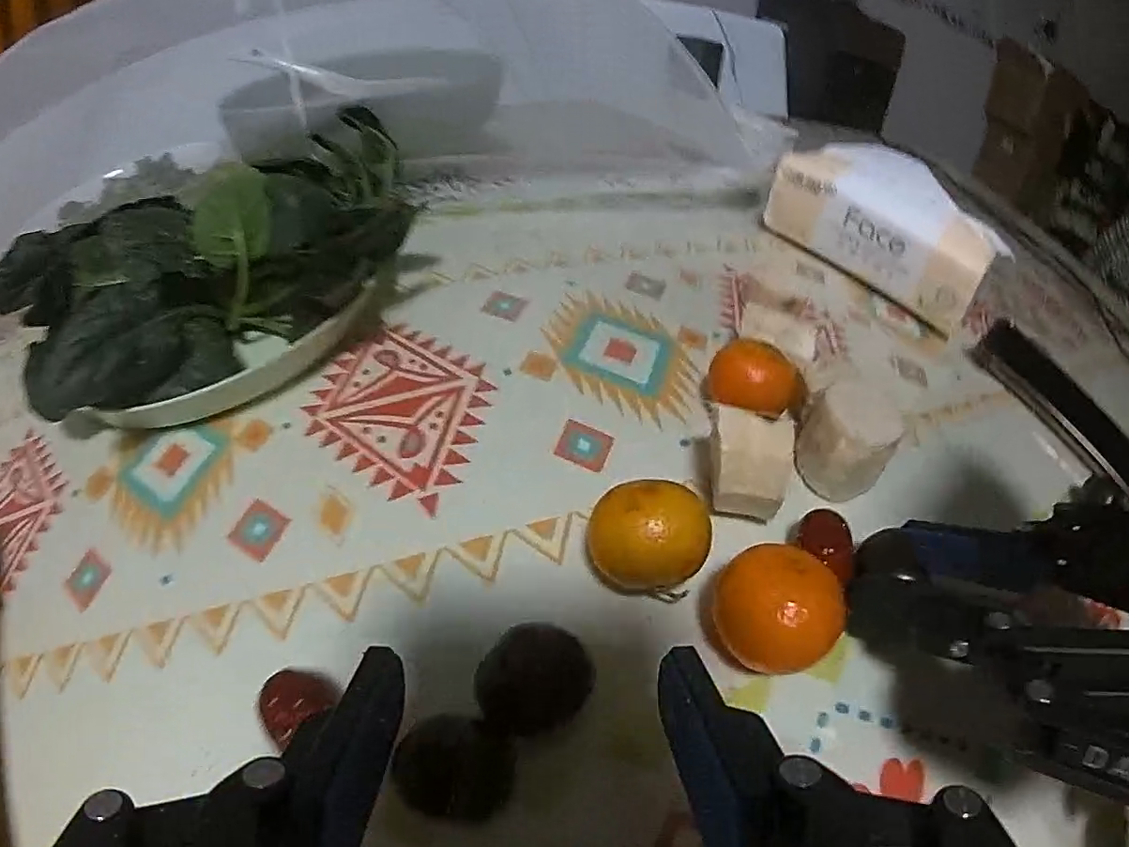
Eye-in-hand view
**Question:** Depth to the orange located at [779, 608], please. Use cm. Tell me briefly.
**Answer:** The depth is 13.3 cm.

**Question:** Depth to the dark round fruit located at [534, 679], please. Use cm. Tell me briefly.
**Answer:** The depth is 12.7 cm.

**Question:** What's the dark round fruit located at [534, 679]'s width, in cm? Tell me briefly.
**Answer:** I'd estimate 2.5 cm.

